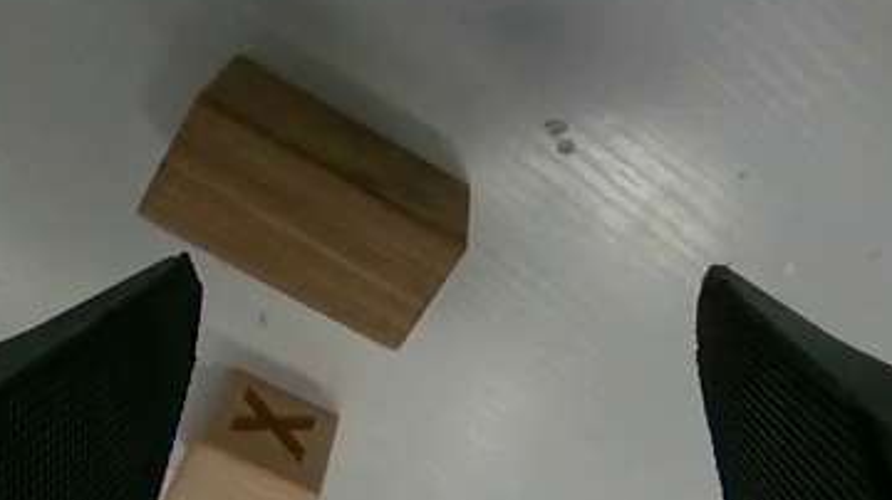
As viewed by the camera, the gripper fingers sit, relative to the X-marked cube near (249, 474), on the right.
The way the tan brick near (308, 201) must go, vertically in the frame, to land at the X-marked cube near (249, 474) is down.
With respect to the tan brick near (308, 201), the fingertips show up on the right side of the frame.
